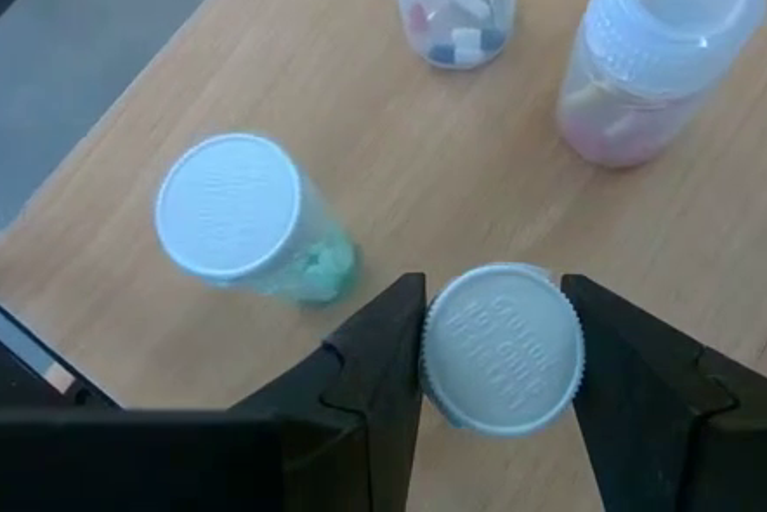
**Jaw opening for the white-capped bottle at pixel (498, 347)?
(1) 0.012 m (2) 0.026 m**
2

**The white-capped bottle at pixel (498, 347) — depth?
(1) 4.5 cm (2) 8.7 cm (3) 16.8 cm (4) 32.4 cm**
2

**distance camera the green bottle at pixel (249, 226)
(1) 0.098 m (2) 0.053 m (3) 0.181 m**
1

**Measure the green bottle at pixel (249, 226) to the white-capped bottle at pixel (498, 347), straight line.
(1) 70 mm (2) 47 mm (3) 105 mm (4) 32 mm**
2

